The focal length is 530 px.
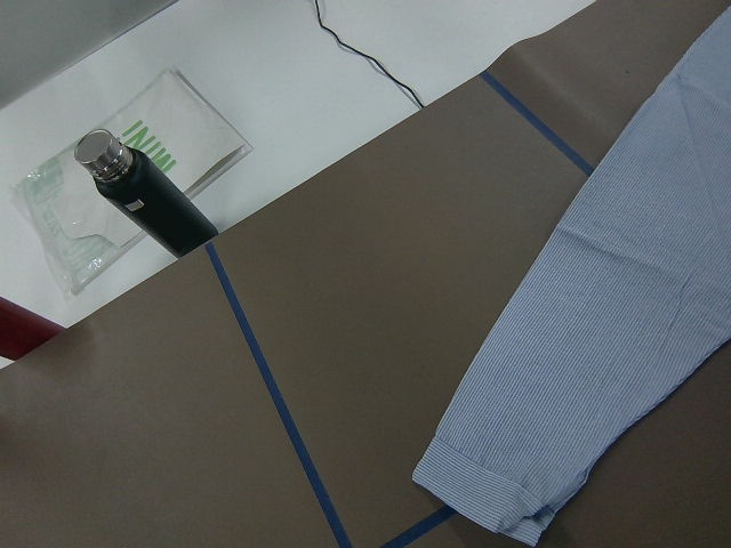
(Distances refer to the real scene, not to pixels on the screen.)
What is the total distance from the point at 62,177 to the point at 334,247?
2.056 ft

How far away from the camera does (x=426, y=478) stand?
18.32 inches

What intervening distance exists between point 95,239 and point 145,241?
98mm

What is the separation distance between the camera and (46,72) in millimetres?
1075

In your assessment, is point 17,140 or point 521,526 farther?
point 17,140

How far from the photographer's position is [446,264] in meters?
0.556

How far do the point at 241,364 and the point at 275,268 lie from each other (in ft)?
0.378

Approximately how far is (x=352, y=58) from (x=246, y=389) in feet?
1.947

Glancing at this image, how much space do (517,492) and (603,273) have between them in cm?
22.0

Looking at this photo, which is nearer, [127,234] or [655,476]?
[655,476]

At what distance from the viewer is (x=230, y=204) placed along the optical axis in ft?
2.678

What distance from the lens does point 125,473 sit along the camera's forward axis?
545 mm

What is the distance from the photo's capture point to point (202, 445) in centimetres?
53.7

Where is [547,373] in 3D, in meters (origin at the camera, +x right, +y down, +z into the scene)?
(0.164, 0.088, 0.480)

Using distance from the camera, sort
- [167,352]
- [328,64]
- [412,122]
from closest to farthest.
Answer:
[167,352] → [412,122] → [328,64]

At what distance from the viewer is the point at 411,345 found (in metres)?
0.527

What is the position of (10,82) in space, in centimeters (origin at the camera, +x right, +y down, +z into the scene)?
(-71.3, -39.1, 106.0)

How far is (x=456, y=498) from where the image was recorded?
1.468 feet

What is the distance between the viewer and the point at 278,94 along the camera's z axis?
0.893m

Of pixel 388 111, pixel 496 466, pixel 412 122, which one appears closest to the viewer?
pixel 496 466

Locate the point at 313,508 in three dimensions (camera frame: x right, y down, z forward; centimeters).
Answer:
(-4.8, 21.1, 48.3)

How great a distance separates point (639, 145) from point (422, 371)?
1.082ft

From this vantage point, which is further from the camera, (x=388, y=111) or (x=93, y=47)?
(x=93, y=47)
